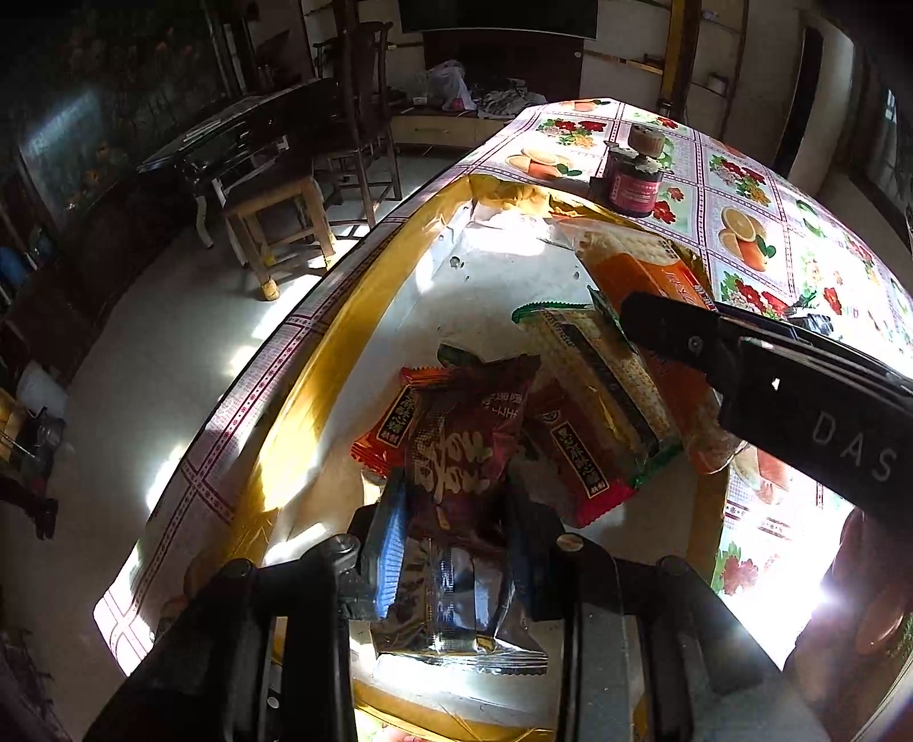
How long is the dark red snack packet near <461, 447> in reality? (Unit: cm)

5.8

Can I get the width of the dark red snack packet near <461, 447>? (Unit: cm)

3.3

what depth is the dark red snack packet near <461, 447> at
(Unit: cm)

10.5

